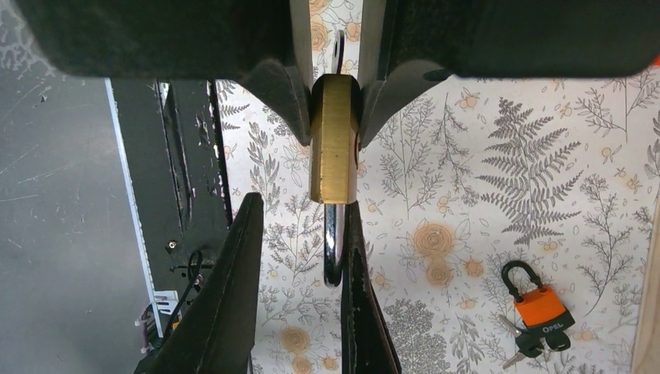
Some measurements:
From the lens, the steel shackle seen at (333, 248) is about 4.6 inches away.
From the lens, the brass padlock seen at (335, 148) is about 4.1 inches away.
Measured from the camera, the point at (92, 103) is 15.5 inches away.
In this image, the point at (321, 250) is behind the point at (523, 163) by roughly 2.3 inches.
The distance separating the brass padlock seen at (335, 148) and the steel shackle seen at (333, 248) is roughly 1.4 inches.
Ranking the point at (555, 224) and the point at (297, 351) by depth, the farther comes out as the point at (297, 351).
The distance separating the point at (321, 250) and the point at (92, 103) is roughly 12.7 inches.
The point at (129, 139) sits 15.6 inches from the camera.
